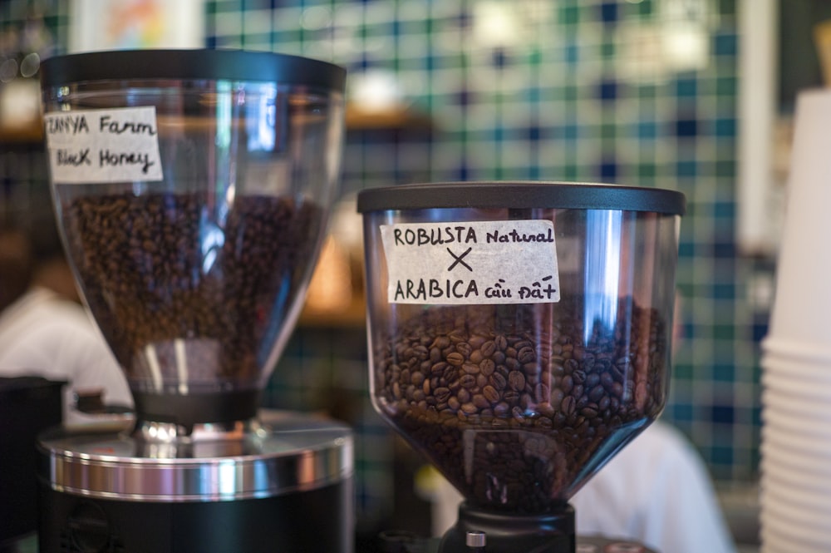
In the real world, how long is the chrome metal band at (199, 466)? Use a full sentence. The estimated length of the chrome metal band at (199, 466) is 198 millimeters.
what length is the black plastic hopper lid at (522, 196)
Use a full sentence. The object referred to as the black plastic hopper lid at (522, 196) is roughly 183 millimeters long.
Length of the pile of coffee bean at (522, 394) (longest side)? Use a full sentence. Based on the photo, the length of the pile of coffee bean at (522, 394) is estimated at 166 millimeters.
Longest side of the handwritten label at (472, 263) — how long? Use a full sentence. Taking its longest dimension, the handwritten label at (472, 263) measures about 95 millimeters.
